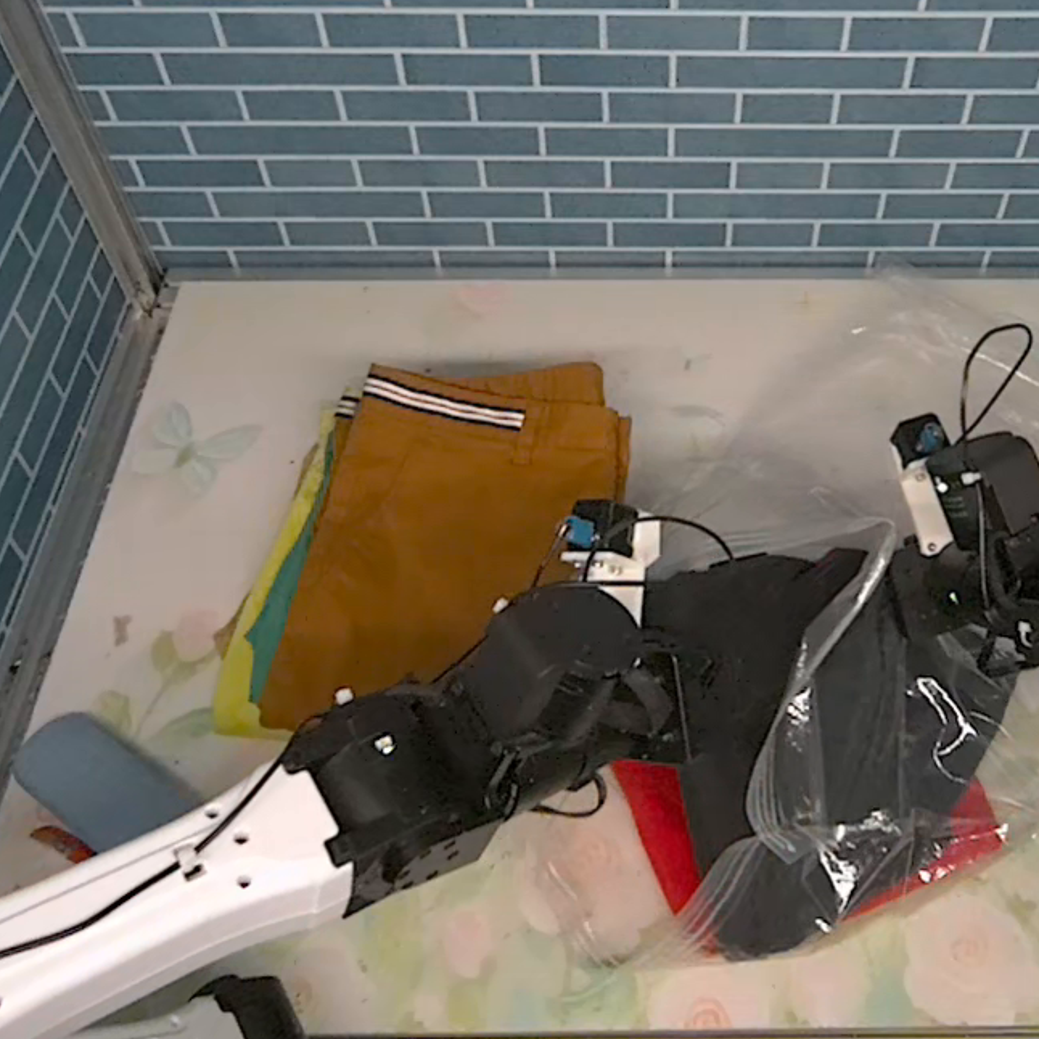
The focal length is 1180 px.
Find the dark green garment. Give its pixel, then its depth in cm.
(264, 648), 87.7 cm
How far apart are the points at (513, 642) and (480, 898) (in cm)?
39.6
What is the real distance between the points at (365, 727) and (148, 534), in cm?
58.4
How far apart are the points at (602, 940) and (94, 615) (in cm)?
50.4
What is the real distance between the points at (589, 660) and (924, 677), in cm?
40.0
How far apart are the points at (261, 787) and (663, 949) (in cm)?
35.9
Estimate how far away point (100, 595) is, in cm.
99.6
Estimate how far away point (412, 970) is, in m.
0.81
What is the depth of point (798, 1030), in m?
0.79
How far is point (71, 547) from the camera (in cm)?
105.5
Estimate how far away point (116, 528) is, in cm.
104.6
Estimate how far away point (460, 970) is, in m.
0.81
